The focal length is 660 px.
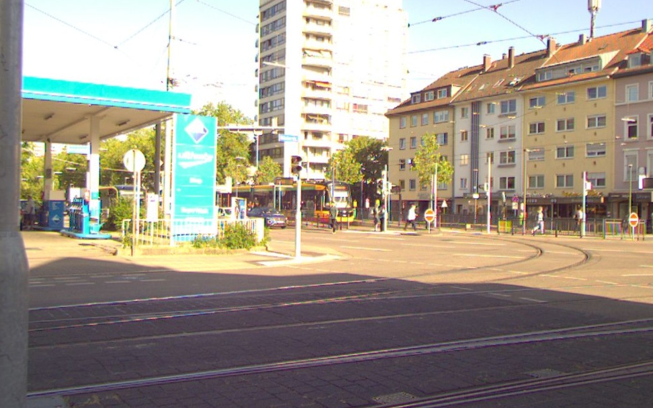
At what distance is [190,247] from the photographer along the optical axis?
18507 millimetres

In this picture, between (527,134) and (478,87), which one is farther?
(478,87)

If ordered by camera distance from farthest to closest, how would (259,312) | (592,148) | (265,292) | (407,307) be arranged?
(592,148)
(265,292)
(407,307)
(259,312)

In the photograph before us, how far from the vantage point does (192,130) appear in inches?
772

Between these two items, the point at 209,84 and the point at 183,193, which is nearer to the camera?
the point at 183,193

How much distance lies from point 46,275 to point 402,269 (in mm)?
7226

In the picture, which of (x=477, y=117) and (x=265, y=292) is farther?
(x=477, y=117)

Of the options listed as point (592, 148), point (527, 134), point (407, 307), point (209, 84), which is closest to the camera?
point (407, 307)

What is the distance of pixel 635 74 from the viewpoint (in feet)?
208

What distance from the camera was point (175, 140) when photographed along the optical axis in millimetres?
19414

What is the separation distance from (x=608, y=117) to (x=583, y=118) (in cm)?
284

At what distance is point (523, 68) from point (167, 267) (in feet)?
225

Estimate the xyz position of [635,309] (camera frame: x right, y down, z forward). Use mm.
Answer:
(4151, 1371, 9208)

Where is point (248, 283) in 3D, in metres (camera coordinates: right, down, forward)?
(-1.32, 1.29, 11.00)

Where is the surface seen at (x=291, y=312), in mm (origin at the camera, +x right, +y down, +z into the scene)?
(-438, 1288, 8146)

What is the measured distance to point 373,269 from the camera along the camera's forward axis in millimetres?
14223

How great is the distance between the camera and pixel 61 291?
9824mm

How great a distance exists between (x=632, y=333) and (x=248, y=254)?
11.9 m

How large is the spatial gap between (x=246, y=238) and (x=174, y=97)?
6722 millimetres

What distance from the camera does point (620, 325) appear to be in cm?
800

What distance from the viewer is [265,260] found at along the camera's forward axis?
668 inches

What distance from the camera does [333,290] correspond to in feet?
34.6

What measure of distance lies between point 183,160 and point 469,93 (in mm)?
64399
